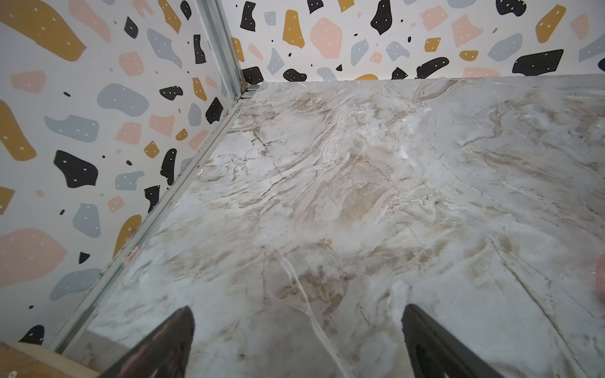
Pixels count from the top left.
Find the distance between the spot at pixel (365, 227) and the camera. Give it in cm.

20.4

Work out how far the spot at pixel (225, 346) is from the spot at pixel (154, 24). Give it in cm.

39.0

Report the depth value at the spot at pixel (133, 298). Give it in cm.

19.1

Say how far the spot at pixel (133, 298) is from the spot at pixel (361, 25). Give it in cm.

46.3

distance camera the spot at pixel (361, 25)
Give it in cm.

35.1

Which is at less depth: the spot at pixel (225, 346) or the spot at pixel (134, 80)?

spot at pixel (225, 346)

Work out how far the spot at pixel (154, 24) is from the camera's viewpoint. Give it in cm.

29.8

